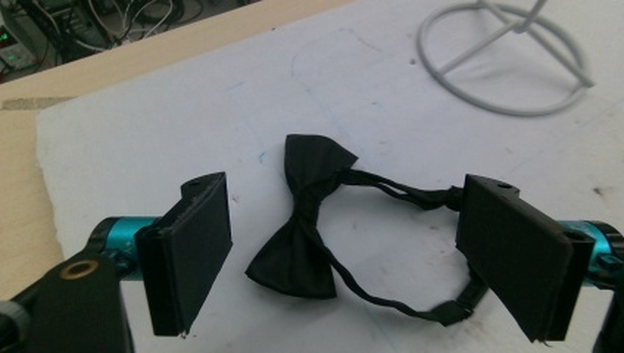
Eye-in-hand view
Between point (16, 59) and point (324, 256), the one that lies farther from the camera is point (16, 59).
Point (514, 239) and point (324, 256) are 104 mm apart.
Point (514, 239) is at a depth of 78 mm.
